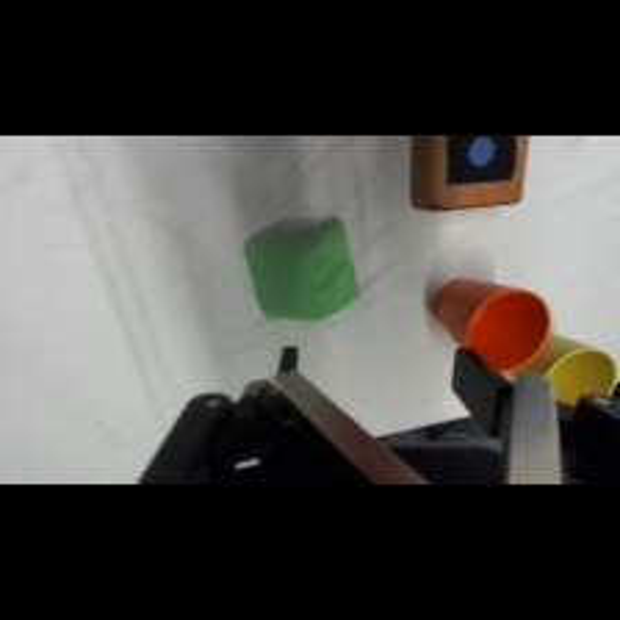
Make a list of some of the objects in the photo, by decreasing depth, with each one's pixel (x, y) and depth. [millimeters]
yellow cup: [574, 369]; 382 mm
orange cup: [507, 327]; 339 mm
green cube: [300, 269]; 287 mm
brown wooden block: [449, 172]; 284 mm

